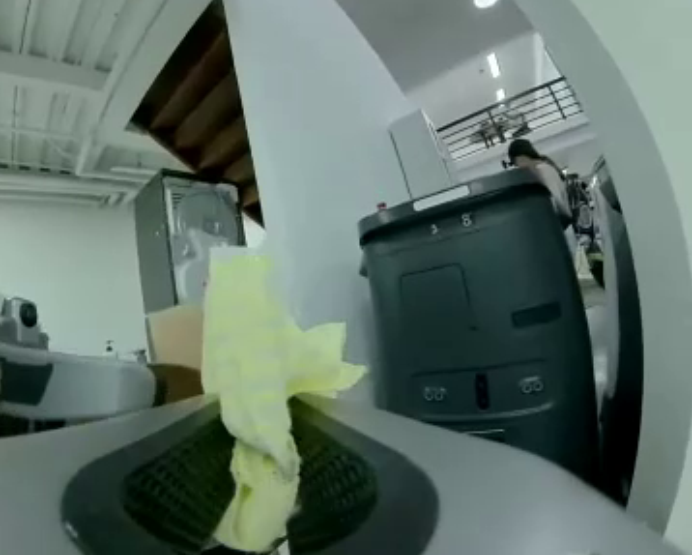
- From the camera, how far is the cloth @ (x=259, y=370) (mm)? Tell me briefly.
- 95mm.
- Could you estimate how far the point at (x=399, y=385) is from the camera (mm)? Answer in a sentence.
- I'd estimate 818mm.
- So how far away from us is the point at (x=319, y=0) in this picture (mm)? Tell me briefly.
- Roughly 1751mm from the viewpoint.
- What's the depth of the point at (x=28, y=416) in this frame (mm)? Tell me briefly.
- 73mm from the camera.
- From the camera, how far is the point at (x=219, y=62) (mm)? Tell me briefly.
- Maybe 1442mm.
- How much depth separates the point at (x=316, y=22) from the point at (x=385, y=26) (mm)? Tell me briefly.
- 2141mm behind.
- Where along the depth axis is the point at (x=213, y=414), counting from the camera (mm)? Tell me briefly.
- Estimated at 86mm.
